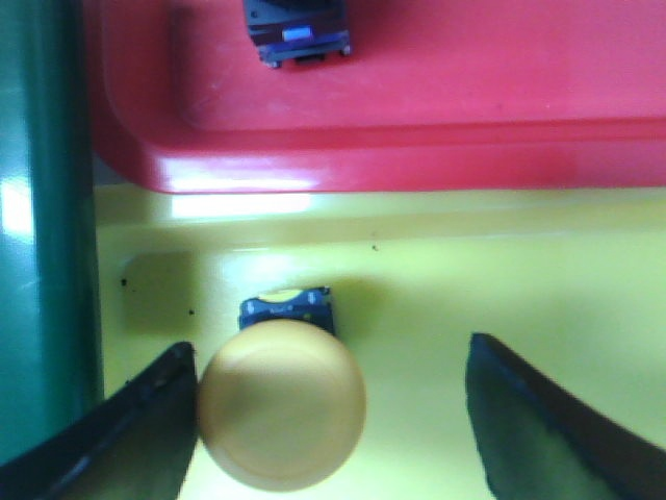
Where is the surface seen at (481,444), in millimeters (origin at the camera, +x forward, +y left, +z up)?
(110, -32, -44)

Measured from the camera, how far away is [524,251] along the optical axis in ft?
0.604

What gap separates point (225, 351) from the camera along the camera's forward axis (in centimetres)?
11.5

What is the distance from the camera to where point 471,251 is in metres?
0.186

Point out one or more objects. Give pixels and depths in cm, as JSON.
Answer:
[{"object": "yellow tray", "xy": [541, 271], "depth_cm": 18.4}, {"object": "red tray", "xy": [468, 116], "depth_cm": 18.2}]

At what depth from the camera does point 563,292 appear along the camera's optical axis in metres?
0.184

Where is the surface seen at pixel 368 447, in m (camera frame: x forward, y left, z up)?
(0.193, -0.015, -0.078)

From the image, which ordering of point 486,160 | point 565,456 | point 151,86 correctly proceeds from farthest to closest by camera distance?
1. point 151,86
2. point 486,160
3. point 565,456

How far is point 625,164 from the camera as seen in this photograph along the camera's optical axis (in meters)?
0.149

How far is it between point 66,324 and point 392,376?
11.2cm

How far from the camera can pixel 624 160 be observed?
0.488 feet

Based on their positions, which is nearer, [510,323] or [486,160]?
[486,160]

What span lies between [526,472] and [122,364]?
6.16 inches

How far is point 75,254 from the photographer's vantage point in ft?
0.438

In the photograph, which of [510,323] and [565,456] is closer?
[565,456]

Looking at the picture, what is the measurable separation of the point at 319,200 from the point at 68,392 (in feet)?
0.281

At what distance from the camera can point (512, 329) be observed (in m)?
0.186
